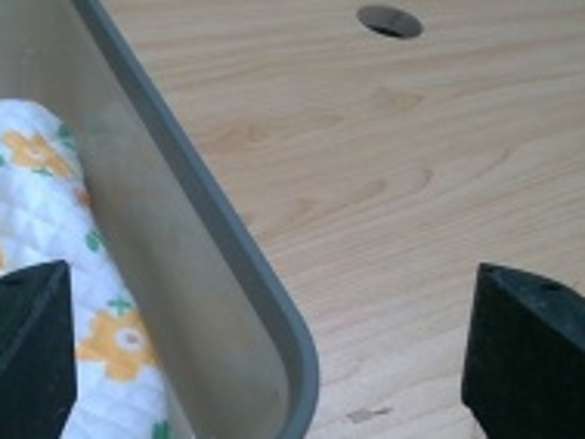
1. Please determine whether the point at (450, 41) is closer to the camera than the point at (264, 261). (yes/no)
No
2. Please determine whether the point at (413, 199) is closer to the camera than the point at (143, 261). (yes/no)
No
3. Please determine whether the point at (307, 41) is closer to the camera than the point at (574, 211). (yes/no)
No
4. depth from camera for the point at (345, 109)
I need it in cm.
41.4 centimeters
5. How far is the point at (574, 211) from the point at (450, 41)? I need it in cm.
17.6 centimeters
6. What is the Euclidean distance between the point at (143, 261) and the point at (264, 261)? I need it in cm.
8.4 centimeters
